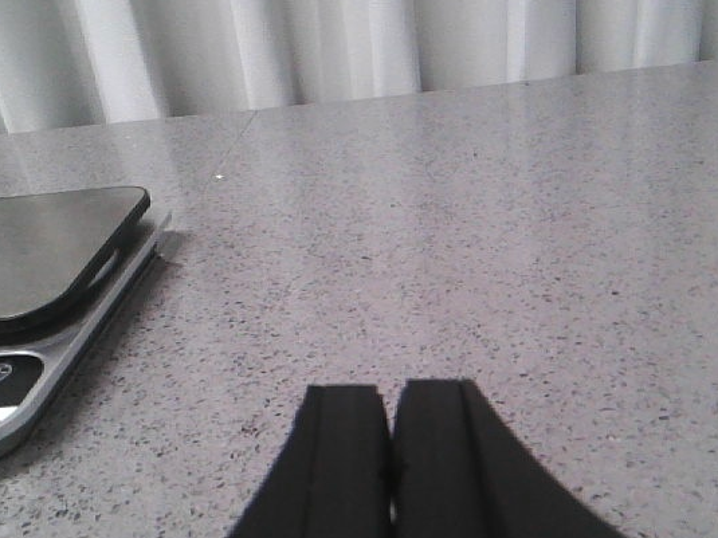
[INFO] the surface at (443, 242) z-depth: 36.4 cm
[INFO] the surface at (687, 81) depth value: 59.4 cm
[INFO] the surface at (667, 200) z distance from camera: 37.7 cm
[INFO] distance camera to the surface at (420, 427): 9.5 cm
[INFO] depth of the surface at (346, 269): 35.0 cm
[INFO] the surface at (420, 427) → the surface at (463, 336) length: 19.1 cm
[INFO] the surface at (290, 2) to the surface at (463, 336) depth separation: 37.8 cm
